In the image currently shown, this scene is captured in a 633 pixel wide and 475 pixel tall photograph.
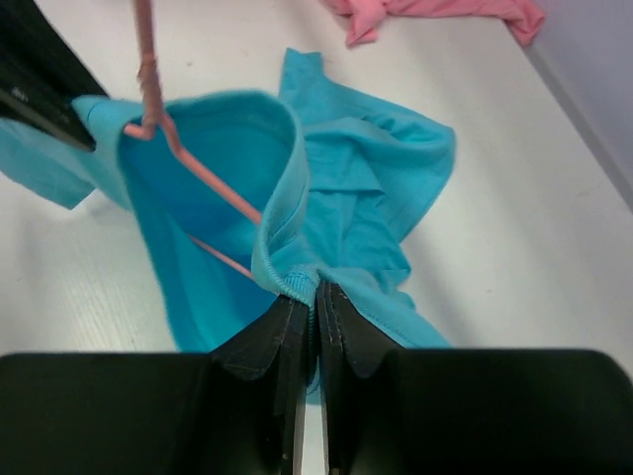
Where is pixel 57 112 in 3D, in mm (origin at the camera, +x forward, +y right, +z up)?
(143, -95, 46)

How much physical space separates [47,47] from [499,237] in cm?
44.0

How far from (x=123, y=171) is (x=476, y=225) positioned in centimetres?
38.7

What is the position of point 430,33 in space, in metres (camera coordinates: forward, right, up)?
(0.508, 0.155, 0.267)

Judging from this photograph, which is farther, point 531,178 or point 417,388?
point 531,178

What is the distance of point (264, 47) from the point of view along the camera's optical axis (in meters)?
0.482

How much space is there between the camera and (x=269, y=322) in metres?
0.099

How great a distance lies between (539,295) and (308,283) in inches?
15.58

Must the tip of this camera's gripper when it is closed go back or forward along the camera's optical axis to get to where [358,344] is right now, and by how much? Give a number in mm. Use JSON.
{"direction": "back", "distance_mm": 66}

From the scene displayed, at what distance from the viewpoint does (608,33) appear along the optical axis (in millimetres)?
449

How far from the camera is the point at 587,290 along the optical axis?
17.12 inches

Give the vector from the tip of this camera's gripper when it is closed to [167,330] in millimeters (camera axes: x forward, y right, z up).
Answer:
(238, -145, -73)

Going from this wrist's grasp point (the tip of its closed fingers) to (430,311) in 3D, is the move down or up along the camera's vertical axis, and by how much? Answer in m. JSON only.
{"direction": "down", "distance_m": 0.059}

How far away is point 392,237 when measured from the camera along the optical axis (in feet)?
1.397

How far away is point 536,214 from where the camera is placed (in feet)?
1.489

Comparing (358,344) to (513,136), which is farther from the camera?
(513,136)

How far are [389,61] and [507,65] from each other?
159 millimetres

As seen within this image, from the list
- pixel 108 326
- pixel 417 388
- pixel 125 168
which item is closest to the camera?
pixel 417 388

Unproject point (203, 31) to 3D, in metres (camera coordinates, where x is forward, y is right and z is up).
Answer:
(0.481, -0.137, 0.255)

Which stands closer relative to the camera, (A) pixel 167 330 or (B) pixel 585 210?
(A) pixel 167 330

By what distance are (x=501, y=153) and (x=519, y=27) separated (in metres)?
0.199

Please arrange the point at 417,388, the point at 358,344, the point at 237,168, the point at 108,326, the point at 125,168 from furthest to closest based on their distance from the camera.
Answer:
the point at 108,326 → the point at 237,168 → the point at 125,168 → the point at 358,344 → the point at 417,388

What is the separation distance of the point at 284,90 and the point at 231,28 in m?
0.113

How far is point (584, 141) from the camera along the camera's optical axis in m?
0.496

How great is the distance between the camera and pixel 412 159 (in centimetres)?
43.8

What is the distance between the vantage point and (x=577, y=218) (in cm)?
45.7

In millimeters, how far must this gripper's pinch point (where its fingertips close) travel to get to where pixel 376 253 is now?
282
